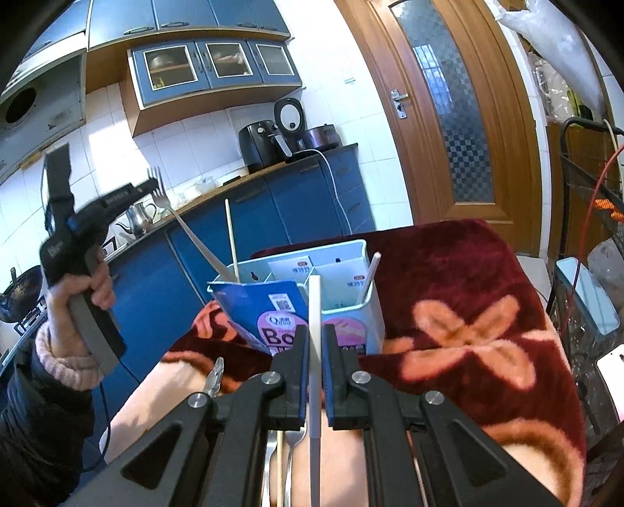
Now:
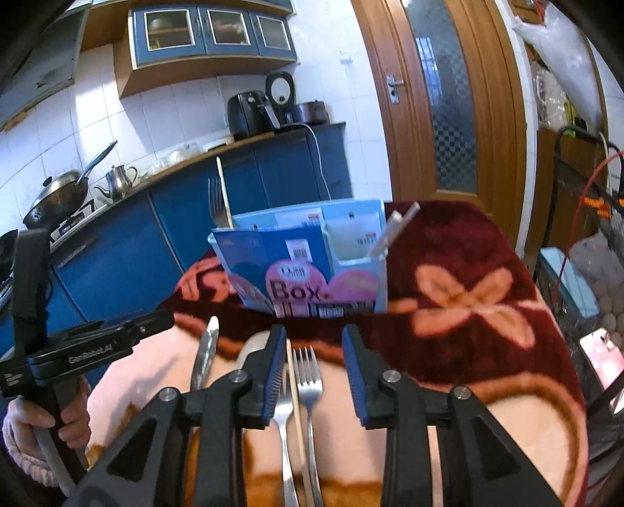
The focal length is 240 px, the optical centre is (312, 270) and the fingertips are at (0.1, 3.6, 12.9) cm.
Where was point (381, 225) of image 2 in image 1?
[366, 268]
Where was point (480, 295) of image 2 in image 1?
[482, 328]
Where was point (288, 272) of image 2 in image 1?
[275, 321]
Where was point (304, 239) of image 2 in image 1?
[284, 292]
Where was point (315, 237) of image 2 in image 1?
[294, 290]
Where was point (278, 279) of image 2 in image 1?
[269, 327]
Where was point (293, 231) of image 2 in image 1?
[274, 284]
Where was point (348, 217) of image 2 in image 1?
[335, 262]
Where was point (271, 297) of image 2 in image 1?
[266, 342]
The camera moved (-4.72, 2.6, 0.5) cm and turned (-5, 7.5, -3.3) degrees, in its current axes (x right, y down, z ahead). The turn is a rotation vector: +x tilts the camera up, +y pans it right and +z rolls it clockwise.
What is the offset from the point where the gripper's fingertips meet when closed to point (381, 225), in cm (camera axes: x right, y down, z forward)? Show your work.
Match in image 1: (366, 268)
Lens distortion: small
With the camera's turn undone = (366, 268) rotated by (5, -7.5, 3.3) degrees = (335, 249)
Disparity in x = 335 − 381 = -46 px
Pixels from centre = 335 − 312 = 23 px
Depth = (focal length × move right − pixels from centre × move ahead) ÷ disparity = (240 × (-4.72) − 23 × 0.5) ÷ (-46) = (-1132.8 − 11.5) ÷ (-46) = -1144.3 ÷ (-46) = 24.9 cm
Right of the camera ≈ 7.4 cm
Down from the camera ≈ -4.9 cm
Offset = (right, down, depth) − fingertips = (7.4, -4.9, 24.9) − (0.1, 3.6, 12.9) = (7.3, -8.5, 12.0) cm
Between the fingers? no
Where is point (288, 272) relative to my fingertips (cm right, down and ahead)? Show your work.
Match in image 1: (275, 321)
Lens distortion: small
With the camera's turn undone = (275, 321) rotated by (5, -7.5, 3.3) degrees = (240, 297)
Disparity in x = 240 − 288 = -48 px
Pixels from centre = 240 − 312 = -72 px
Depth = (focal length × move right − pixels from centre × move ahead) ÷ disparity = (240 × (-4.72) − (-72) × 0.5) ÷ (-48) = (-1132.8 − (-36)) ÷ (-48) = -1096.8 ÷ (-48) = 22.8 cm
Right of the camera = (x − centre x) × depth ÷ focal length = (288 − 312) × 22.8 ÷ 240 = -2.3 cm
Down from the camera = (y − centre y) × depth ÷ focal length = (272 − 270) × 22.8 ÷ 240 = 0.2 cm
Offset = (right, down, depth) − fingertips = (-2.3, 0.2, 22.8) − (0.1, 3.6, 12.9) = (-2.4, -3.4, 9.9) cm
Between the fingers? no
